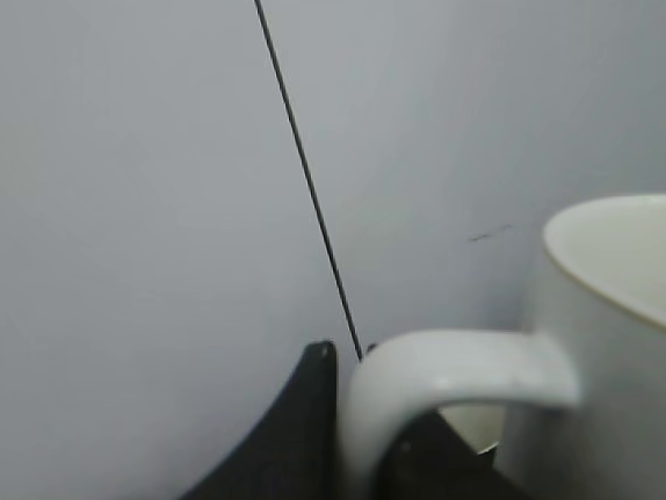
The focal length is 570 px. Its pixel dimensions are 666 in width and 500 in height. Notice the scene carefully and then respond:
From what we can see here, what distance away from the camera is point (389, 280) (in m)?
0.493

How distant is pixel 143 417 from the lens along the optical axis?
0.462 metres

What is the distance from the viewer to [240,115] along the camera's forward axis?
0.420 meters

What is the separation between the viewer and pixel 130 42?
1.267 ft

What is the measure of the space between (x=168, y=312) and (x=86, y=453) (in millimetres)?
129

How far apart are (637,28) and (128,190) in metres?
0.451

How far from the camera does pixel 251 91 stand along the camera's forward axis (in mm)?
417

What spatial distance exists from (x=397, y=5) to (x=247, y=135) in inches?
5.96

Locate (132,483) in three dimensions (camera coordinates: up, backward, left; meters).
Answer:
(-0.189, -0.475, 0.163)

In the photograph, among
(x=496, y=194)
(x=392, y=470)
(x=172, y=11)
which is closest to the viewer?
(x=392, y=470)

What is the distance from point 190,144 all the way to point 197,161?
13 mm

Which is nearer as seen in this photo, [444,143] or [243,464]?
[243,464]

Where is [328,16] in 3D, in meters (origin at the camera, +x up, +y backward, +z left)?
(0.173, -0.419, 0.003)

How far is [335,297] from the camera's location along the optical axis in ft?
1.581

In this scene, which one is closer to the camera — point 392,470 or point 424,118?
point 392,470

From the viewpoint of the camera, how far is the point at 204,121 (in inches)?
16.28

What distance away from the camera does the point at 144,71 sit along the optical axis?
0.393 m

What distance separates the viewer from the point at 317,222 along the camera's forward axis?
0.459 meters

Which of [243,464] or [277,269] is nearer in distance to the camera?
[243,464]

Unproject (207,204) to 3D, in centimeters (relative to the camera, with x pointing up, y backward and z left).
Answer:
(3.4, -43.0, 9.5)

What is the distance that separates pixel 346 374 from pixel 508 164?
0.763 ft

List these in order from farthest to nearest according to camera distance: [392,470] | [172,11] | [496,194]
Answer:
1. [496,194]
2. [172,11]
3. [392,470]

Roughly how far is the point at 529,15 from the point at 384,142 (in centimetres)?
16.0
